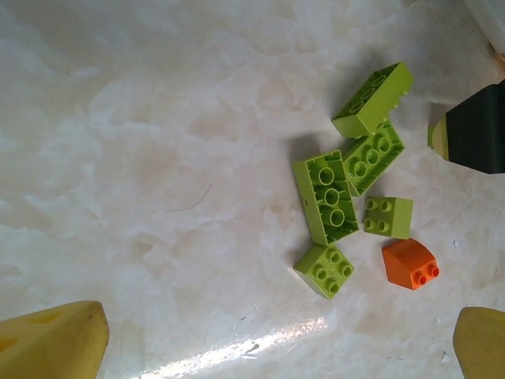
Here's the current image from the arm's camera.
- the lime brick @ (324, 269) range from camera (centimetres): 25.4
